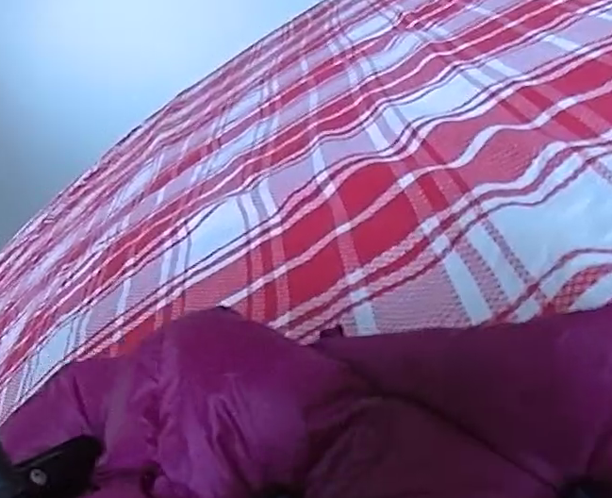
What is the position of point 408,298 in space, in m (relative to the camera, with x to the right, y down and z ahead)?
(0.038, 0.018, 0.210)

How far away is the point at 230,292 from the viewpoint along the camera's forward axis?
11.99 inches

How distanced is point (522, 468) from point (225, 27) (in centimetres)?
214.5

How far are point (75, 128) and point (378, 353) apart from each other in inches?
89.47

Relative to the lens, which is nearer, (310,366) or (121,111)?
(310,366)

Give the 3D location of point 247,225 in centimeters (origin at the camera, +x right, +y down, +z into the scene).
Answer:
(-3.6, -1.5, 35.6)

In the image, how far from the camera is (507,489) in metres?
0.10

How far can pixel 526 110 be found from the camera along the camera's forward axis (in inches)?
10.28

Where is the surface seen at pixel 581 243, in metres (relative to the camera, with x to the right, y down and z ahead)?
(0.087, -0.004, 0.170)

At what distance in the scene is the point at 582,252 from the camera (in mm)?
167

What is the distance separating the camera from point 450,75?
355 mm

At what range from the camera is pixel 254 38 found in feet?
6.77

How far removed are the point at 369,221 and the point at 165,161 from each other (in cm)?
46.8

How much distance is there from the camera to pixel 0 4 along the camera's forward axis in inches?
73.87

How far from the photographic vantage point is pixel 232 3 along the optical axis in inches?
78.54

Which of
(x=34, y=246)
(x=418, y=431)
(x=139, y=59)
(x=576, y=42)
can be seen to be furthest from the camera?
(x=139, y=59)

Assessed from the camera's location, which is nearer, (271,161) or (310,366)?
(310,366)

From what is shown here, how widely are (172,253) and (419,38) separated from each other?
0.887 ft

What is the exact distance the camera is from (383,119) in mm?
360

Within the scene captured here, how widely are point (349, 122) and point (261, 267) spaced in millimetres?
141

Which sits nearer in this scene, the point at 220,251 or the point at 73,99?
the point at 220,251

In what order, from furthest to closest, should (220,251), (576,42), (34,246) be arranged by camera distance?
1. (34,246)
2. (220,251)
3. (576,42)

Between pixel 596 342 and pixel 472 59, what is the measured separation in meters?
0.29
